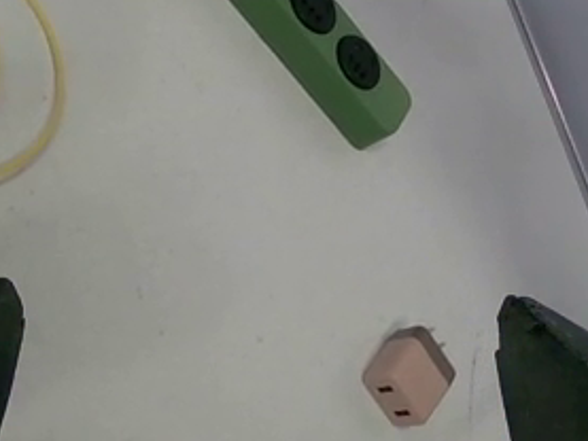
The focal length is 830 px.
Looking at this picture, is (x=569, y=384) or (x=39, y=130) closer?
(x=569, y=384)

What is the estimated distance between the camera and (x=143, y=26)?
1.477 feet

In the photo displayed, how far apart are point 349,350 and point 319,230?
0.073m

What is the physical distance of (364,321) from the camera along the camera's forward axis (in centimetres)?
49.9

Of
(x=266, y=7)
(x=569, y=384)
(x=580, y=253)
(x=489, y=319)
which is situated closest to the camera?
(x=569, y=384)

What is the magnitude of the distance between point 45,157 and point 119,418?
0.410ft

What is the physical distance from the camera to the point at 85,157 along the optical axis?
40.2 centimetres

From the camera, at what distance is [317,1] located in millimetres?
506

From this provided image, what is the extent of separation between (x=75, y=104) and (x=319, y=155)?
0.164 metres

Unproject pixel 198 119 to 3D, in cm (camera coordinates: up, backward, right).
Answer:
(5.6, -45.7, -5.3)

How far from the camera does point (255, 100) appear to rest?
0.491 m

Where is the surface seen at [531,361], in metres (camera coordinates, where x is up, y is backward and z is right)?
(-0.022, -0.129, 0.037)

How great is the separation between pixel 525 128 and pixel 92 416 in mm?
464

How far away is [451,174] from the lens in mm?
604

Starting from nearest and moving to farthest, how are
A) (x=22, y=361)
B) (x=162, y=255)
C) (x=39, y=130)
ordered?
(x=22, y=361) → (x=39, y=130) → (x=162, y=255)

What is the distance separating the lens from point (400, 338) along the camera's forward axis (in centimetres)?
49.5

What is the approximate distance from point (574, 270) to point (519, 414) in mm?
580

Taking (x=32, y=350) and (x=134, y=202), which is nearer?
(x=32, y=350)

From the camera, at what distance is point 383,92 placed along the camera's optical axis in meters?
0.526

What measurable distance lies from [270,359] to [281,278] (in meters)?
0.047

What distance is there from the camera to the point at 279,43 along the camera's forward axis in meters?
0.504

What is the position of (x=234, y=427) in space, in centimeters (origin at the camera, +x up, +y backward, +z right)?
(-10.3, -41.5, -3.0)

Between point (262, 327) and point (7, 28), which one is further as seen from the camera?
point (262, 327)
